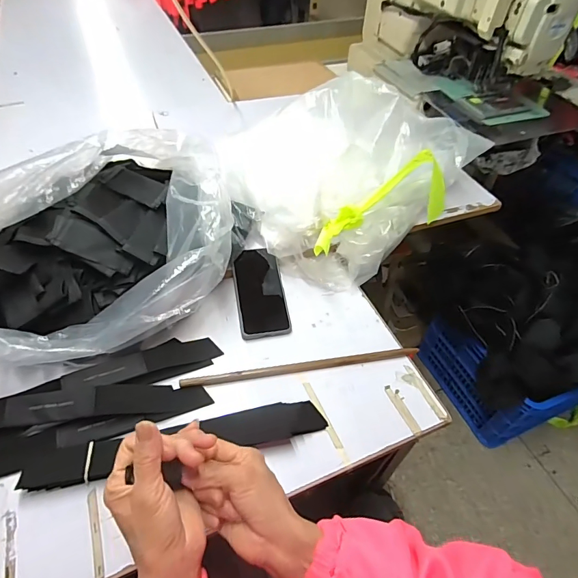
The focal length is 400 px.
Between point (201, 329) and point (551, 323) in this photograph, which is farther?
point (551, 323)

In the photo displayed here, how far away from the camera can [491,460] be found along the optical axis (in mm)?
1212

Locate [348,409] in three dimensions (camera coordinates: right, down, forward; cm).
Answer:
(8.1, 16.5, 54.5)

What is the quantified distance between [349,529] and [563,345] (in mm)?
924

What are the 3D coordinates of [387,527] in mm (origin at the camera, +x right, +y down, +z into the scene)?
(89, 216, 360)

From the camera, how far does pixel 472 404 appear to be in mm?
1263

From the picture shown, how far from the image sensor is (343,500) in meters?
0.817

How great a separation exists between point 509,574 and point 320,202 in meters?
0.483

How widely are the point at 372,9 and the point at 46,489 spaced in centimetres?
141.9

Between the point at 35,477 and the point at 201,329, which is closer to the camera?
the point at 35,477

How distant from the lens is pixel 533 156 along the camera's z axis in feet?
3.370

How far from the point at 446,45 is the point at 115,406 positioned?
111.1 cm

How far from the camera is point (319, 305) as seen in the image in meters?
0.658

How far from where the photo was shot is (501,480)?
117.7cm

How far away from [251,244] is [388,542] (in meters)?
0.501

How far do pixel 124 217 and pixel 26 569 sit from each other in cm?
43.4

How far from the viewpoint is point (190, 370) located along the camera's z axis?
1.861 feet

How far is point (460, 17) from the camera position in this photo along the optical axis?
0.916 meters

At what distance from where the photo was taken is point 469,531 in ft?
3.603

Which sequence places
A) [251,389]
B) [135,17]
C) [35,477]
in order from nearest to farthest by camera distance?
1. [35,477]
2. [251,389]
3. [135,17]

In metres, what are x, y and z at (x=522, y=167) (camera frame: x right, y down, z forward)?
(0.604, -0.314, 1.030)

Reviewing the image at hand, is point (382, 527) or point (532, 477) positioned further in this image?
point (532, 477)

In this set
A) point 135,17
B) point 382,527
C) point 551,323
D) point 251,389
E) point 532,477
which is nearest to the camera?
point 382,527
